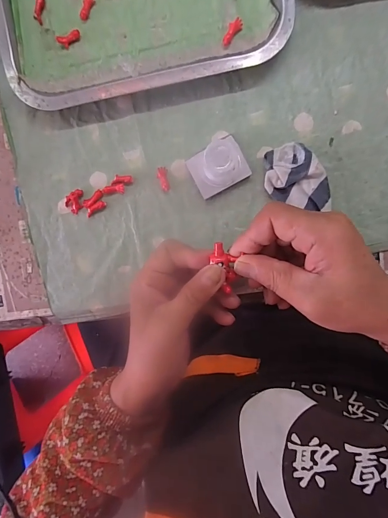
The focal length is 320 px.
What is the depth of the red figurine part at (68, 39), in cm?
30.4
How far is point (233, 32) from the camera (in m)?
0.289
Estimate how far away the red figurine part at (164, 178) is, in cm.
31.4
